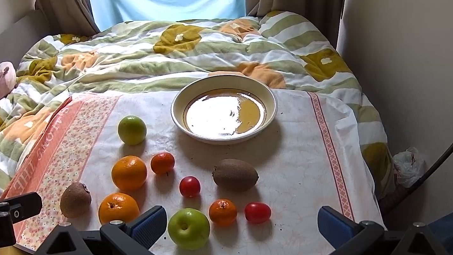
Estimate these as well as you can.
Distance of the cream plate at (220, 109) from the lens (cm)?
46.6 centimetres or so.
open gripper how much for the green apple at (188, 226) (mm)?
I'd say 52 millimetres.
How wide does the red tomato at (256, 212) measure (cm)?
I'd put it at 3.6 centimetres.
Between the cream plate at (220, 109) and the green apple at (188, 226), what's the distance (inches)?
Just about 10.4 inches.
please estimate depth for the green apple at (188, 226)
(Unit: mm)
About 270 millimetres from the camera.
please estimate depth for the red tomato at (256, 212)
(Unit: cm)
30.8 centimetres from the camera.
